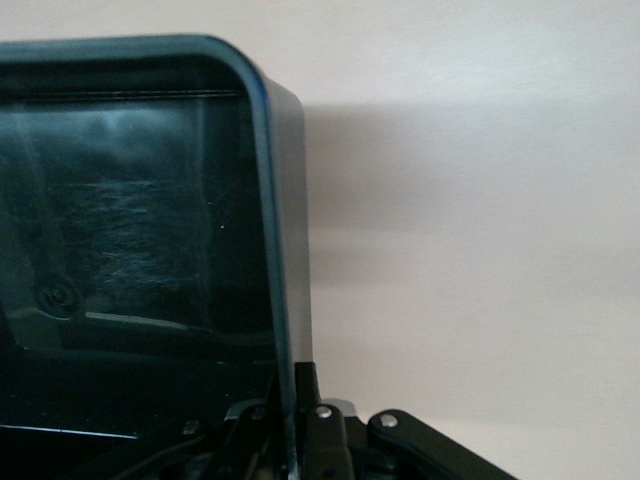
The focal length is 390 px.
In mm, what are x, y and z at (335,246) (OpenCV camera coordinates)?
(10, 4, 301)

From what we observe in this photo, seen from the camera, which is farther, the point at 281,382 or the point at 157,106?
the point at 157,106

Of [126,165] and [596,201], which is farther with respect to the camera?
[596,201]

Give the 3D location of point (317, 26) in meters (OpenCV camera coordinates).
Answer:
(-0.003, -0.143, 0.256)

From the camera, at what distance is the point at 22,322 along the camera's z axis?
0.23 meters

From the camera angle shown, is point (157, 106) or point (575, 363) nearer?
point (157, 106)

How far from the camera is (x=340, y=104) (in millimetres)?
269

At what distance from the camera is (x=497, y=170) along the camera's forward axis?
26.8cm

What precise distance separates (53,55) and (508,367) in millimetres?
342

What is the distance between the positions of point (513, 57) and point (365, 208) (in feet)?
0.45

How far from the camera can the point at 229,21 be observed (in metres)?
0.26

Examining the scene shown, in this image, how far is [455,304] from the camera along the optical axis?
0.30 meters

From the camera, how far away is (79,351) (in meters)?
0.24

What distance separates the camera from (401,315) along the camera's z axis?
31.1cm

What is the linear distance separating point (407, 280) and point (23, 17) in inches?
13.55

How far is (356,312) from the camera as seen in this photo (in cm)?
31.5

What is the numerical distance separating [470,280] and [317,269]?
118 millimetres

